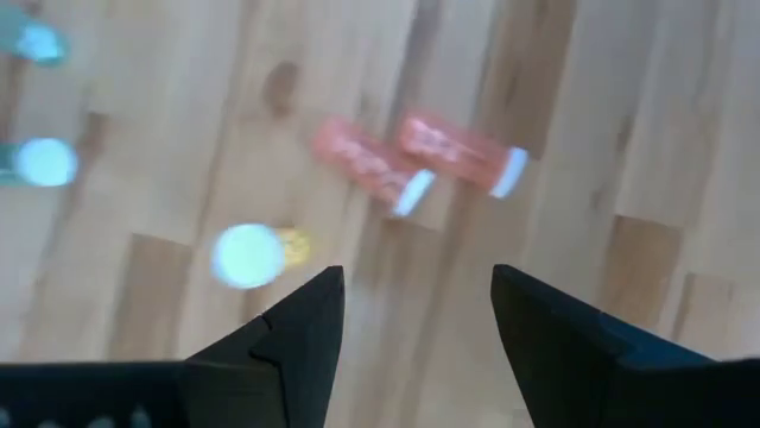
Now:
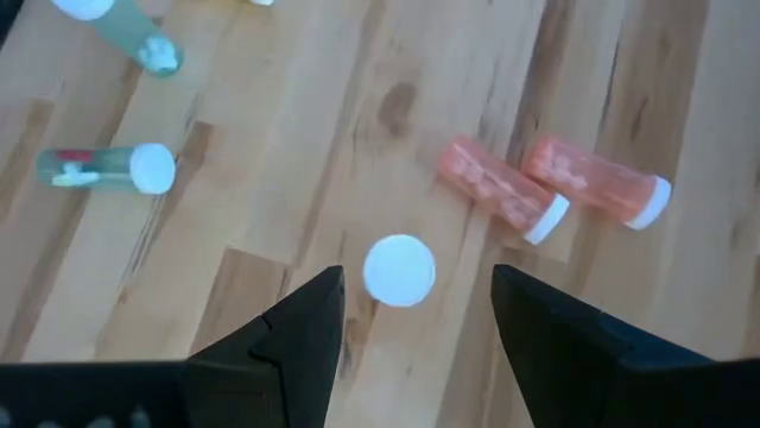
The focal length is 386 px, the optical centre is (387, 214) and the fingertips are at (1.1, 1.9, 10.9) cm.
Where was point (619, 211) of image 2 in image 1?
[482, 181]
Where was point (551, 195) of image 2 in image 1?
[416, 170]
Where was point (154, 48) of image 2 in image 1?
[34, 37]
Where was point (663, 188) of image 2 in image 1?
[518, 159]
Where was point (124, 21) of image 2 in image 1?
out of view
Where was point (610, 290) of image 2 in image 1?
[481, 253]
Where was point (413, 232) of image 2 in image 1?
[300, 207]
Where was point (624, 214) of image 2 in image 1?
[486, 184]
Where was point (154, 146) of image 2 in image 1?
[45, 141]
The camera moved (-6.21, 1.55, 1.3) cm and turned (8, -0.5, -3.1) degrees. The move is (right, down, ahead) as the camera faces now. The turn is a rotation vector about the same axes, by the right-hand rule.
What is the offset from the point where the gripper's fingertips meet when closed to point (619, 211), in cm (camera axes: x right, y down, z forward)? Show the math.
Match in image 1: (482, 181)
Lens distortion: small
Without the rotation = (482, 181) rotated by (-8, 0.5, 3.1) degrees = (486, 240)
Parallax in x = 486 - 619 = -133 px
Pixels from centre = 486 - 387 = 99 px
Depth = (focal length × move right - pixels from centre × move ahead) / parallax = (386 × (-6.21) - 99 × 1.3) / (-133) = (-2397.06 - 128.7) / (-133) = -2525.76 / (-133) = 19.0 cm
Right of the camera = (x - centre x) × depth / focal length = (619 - 387) × 19.0 / 386 = 11.4 cm
Down from the camera = (y - centre y) × depth / focal length = (211 - 214) × 19.0 / 386 = -0.1 cm
From the fingertips = (right, down, depth) - fingertips = (11.4, -0.1, 19.0) - (1.1, 1.9, 10.9) = (10.3, -2.0, 8.1) cm
Would the fingertips close on that exact spot? no
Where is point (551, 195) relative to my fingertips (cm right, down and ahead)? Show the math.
Match in image 1: (416, 170)
Lens distortion: small
Without the rotation = (416, 170) rotated by (-8, 0.5, 3.1) degrees = (420, 226)
Parallax in x = 420 - 551 = -131 px
Pixels from centre = 420 - 387 = 33 px
Depth = (focal length × move right - pixels from centre × move ahead) / parallax = (386 × (-6.21) - 33 × 1.3) / (-131) = (-2397.06 - 42.9) / (-131) = -2439.96 / (-131) = 18.6 cm
Right of the camera = (x - centre x) × depth / focal length = (551 - 387) × 18.6 / 386 = 7.9 cm
Down from the camera = (y - centre y) × depth / focal length = (195 - 214) × 18.6 / 386 = -0.9 cm
From the fingertips = (right, down, depth) - fingertips = (7.9, -0.9, 18.6) - (1.1, 1.9, 10.9) = (6.8, -2.8, 7.7) cm
Would the fingertips close on that exact spot? no
